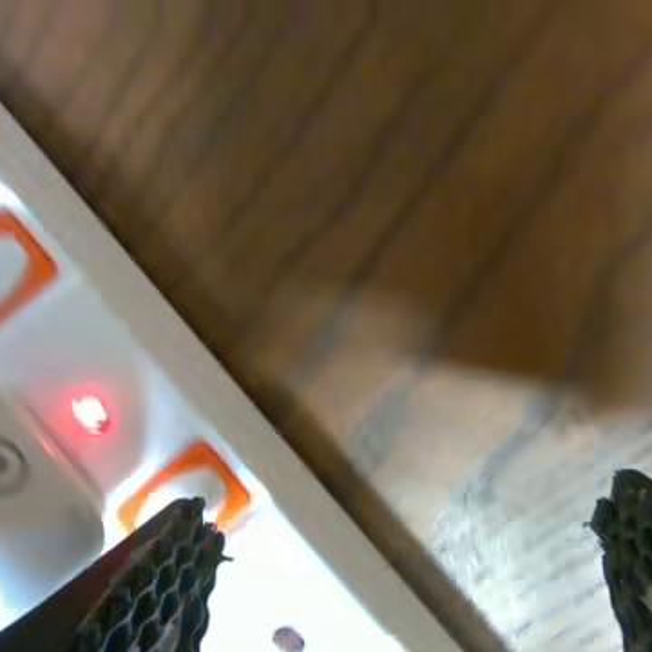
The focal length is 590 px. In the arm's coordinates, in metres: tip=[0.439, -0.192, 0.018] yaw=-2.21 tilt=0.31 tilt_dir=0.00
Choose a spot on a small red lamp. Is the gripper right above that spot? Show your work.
Small red lamp: at (87, 415)
Spot straight below the gripper: (411, 464)
Offset right in the image ≈ -0.057 m
Offset up in the image ≈ 0.015 m
Image right, in the arm's axes = (cos(yaw), sin(yaw)) = (cos(-2.21), sin(-2.21)) = (-0.597, -0.803)
Image up, in the arm's axes = (-sin(yaw), cos(yaw)) = (0.803, -0.597)
Move = offset right * image right + offset up * image up = -0.057 * (-0.597, -0.803) + 0.015 * (0.803, -0.597) = (0.046, 0.037) m
Target = tip + move = (0.439, -0.192) + (0.046, 0.037) = (0.485, -0.155) m
Length of the move = sqrt(0.046^2 + 0.037^2) = 0.059 m
Lined up (within 0.02 m)? 0.059 >= 0.02, so no
